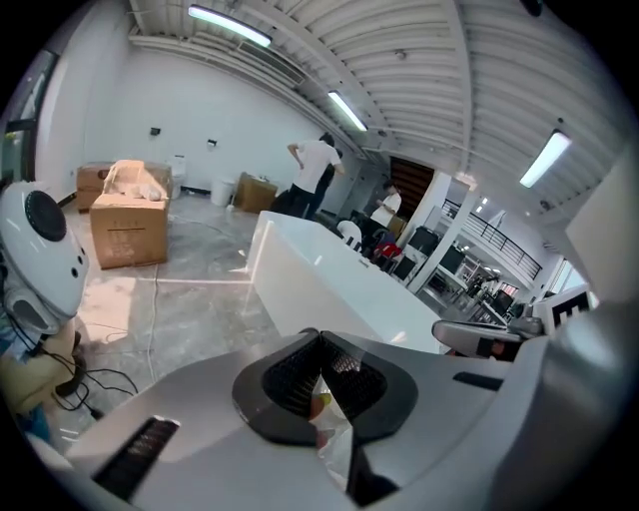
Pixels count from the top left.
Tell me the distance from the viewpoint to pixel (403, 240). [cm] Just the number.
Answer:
320.6
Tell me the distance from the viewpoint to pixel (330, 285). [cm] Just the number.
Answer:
65.5
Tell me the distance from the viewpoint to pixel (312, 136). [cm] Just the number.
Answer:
326.4
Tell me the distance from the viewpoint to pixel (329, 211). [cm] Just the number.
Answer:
517.7
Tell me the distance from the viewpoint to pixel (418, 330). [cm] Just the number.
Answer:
86.9
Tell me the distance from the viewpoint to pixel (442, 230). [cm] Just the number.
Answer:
617.7
